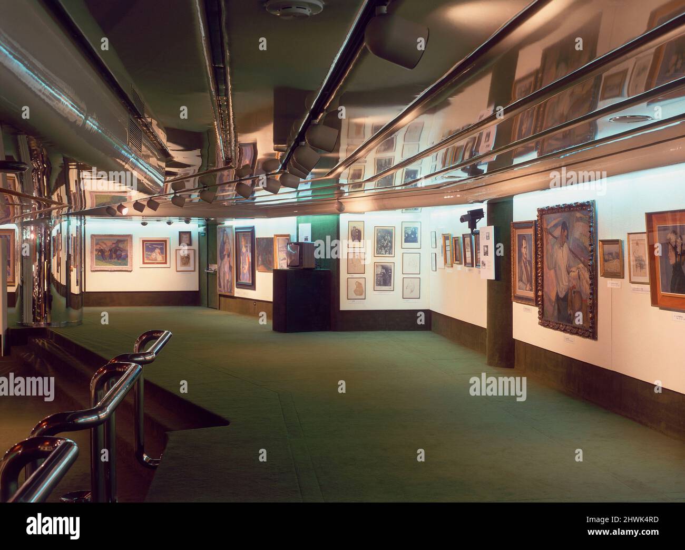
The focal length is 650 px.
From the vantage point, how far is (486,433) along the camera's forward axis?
6578mm

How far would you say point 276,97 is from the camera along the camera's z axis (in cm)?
470

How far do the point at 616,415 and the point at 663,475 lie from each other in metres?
1.98

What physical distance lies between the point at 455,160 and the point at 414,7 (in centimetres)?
476

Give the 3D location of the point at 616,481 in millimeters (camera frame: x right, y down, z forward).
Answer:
(2196, 1653, 5184)

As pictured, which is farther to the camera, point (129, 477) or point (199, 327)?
point (199, 327)

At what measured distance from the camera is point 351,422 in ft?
22.7

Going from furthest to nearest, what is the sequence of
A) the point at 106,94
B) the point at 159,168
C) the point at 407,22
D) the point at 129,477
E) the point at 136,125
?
the point at 159,168, the point at 129,477, the point at 136,125, the point at 106,94, the point at 407,22

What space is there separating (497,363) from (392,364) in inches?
64.5

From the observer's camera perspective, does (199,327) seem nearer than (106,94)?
No

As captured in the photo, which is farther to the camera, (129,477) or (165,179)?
(165,179)

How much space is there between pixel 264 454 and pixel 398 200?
7462 millimetres

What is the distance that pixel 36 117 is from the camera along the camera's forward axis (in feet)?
11.2

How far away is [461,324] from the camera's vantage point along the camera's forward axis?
40.8 ft

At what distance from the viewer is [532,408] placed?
7559 mm

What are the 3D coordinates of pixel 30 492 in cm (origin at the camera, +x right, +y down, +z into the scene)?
(-84, 59, 174)

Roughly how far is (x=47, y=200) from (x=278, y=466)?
526cm

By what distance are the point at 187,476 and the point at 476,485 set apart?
226cm

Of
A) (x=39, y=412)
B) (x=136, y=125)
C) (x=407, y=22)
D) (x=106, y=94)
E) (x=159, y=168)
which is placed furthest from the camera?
(x=39, y=412)

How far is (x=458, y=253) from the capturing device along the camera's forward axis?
40.6 feet

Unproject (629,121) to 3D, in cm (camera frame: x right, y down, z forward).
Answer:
(227, -122, 511)

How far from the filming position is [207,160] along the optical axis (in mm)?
7660

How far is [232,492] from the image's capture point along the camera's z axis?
4777 mm
